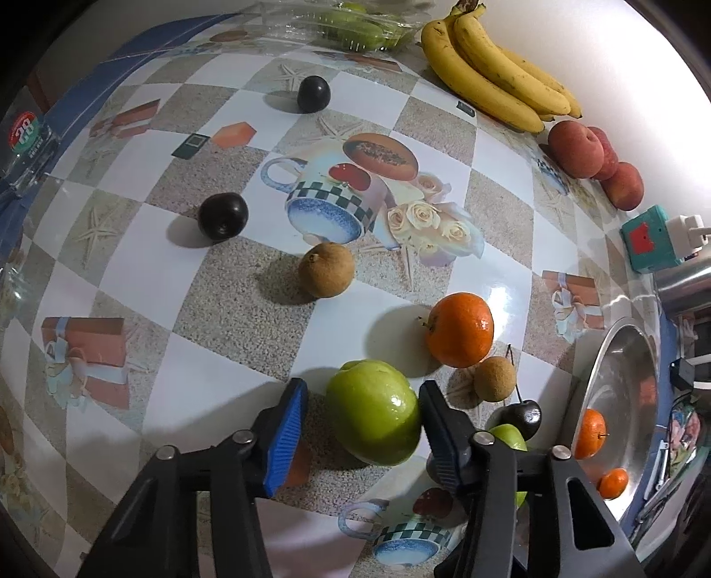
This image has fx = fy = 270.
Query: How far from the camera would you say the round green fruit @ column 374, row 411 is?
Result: 0.098 m.
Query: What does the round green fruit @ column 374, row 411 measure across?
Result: 0.038 m.
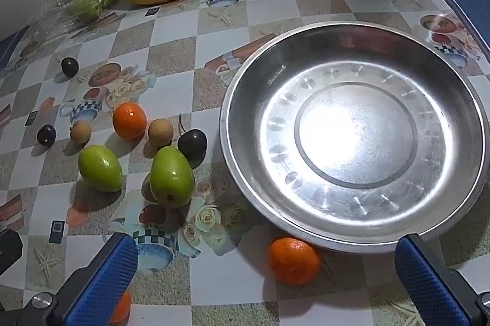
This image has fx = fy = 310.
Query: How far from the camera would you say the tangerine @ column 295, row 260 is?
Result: 0.187 m.
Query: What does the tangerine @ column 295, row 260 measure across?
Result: 0.038 m.
